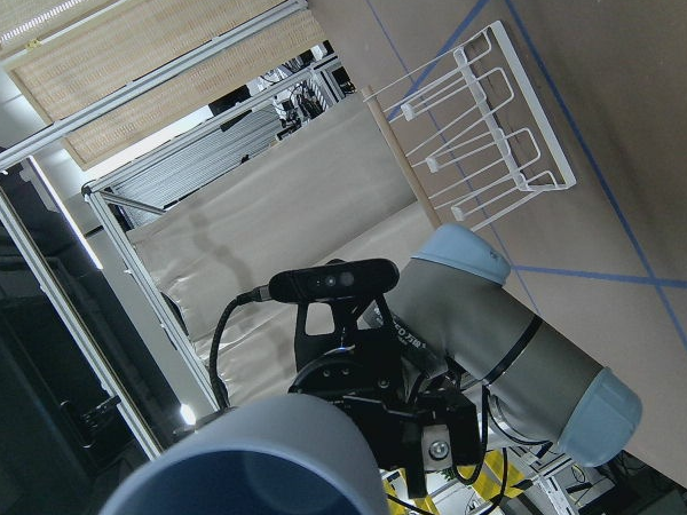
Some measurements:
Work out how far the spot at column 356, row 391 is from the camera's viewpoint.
Roughly 32.8 centimetres.
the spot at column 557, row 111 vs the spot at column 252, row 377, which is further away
The spot at column 252, row 377.
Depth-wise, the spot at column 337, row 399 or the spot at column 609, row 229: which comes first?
The spot at column 337, row 399.
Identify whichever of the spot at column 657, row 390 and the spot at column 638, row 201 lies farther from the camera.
The spot at column 657, row 390.
